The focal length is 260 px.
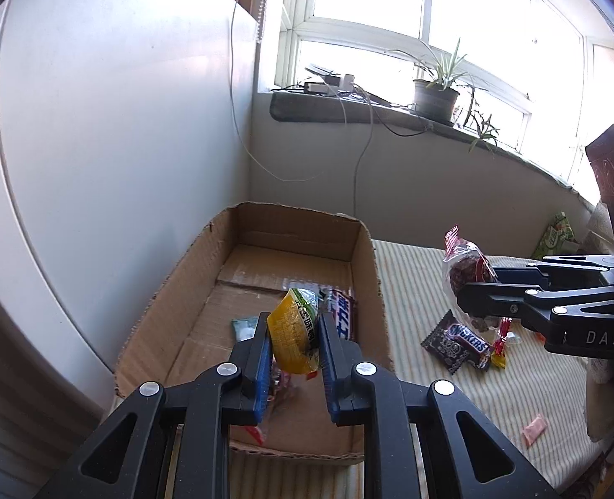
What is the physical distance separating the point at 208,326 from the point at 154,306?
7.0cm

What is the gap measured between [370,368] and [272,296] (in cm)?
20.0

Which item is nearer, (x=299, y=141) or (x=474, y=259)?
(x=474, y=259)

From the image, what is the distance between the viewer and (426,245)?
0.779 meters

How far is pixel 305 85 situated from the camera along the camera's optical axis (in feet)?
2.138

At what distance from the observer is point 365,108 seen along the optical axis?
574 millimetres

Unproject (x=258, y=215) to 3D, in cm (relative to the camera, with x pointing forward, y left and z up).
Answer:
(31.8, 6.1, 4.3)

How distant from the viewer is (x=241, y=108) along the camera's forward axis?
0.493m

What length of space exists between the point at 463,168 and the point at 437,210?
0.515 ft

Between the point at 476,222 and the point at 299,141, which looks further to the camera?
the point at 476,222

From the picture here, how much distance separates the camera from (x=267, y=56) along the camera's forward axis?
57.4cm

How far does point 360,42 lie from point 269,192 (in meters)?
1.039

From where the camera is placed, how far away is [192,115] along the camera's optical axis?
0.288 metres

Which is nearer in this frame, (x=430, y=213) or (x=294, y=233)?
(x=294, y=233)

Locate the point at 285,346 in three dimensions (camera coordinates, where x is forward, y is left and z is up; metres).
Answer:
(0.101, 0.009, -0.040)

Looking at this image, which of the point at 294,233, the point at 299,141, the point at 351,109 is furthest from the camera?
the point at 299,141

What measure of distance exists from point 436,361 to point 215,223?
0.280 metres

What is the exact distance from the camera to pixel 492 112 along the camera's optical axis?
1.161m

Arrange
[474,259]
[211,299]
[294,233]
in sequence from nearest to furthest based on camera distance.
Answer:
1. [474,259]
2. [211,299]
3. [294,233]

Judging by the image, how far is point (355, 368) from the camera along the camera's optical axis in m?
0.079

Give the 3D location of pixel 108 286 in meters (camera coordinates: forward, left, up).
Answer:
(0.173, 0.171, -0.032)

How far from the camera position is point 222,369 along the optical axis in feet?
0.252

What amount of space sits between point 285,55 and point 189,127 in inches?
44.07
